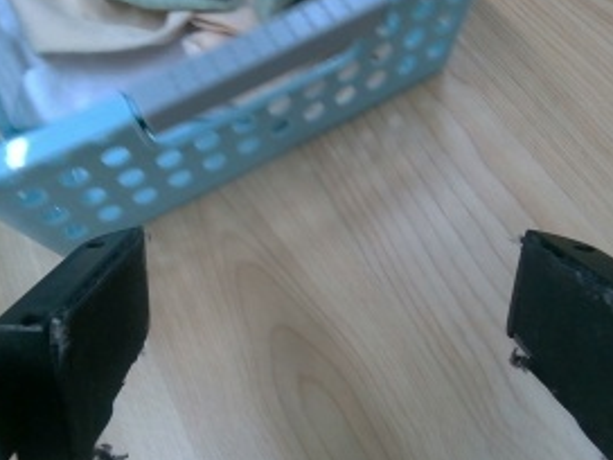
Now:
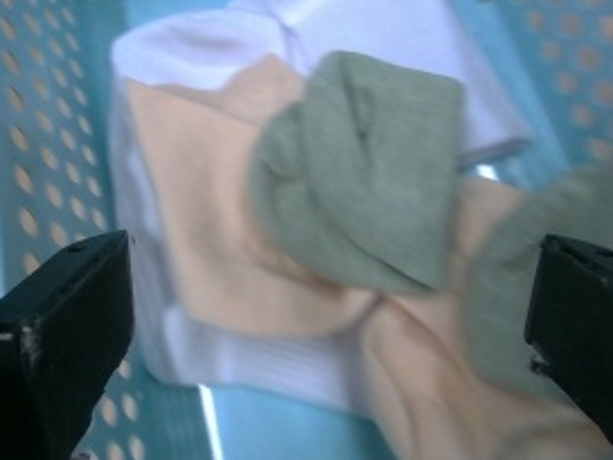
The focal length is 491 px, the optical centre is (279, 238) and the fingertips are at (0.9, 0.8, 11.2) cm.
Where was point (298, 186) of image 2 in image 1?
out of view
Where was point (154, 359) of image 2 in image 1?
[18, 114]
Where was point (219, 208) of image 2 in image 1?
out of view
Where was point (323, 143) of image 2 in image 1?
out of view
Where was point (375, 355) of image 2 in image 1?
[198, 46]
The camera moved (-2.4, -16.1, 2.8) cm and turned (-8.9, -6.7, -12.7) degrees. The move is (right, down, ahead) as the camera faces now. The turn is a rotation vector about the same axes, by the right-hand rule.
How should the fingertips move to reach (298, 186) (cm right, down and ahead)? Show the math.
In image 1: out of view, so can't triangulate
Depth by eye ≈ 18.3 cm
Right of the camera = (x - centre x) * depth / focal length = (298 - 279) * 18.3 / 491 = 0.7 cm
Down from the camera = (y - centre y) * depth / focal length = (186 - 238) * 18.3 / 491 = -1.9 cm
From the fingertips = (right, down, depth) - fingertips = (0.7, -1.9, 18.3) - (0.9, 0.8, 11.2) = (-0.2, -2.7, 7.1) cm
Is that point where the fingertips would close? no
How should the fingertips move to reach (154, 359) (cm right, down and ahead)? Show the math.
In image 1: (18, 114)
Lens distortion: small
With the camera's turn undone = (18, 114) rotated by (8.9, 6.7, 12.7) degrees = (116, -12)
Parallax in y = -12 - 359 = -371 px
Pixels from centre = -12 - 238 = -250 px
Depth = (focal length * move down - pixels from centre * move ahead) / parallax = (491 * (-16.1) - (-250) * 2.8) / (-371) = (-7905.1 - (-700)) / (-371) = -7205.1 / (-371) = 19.4 cm
Right of the camera = (x - centre x) * depth / focal length = (154 - 279) * 19.4 / 491 = -4.9 cm
Down from the camera = (y - centre y) * depth / focal length = (359 - 238) * 19.4 / 491 = 4.8 cm
From the fingertips = (right, down, depth) - fingertips = (-4.9, 4.8, 19.4) - (0.9, 0.8, 11.2) = (-5.8, 4.0, 8.2) cm
Is that point where the fingertips would close? no
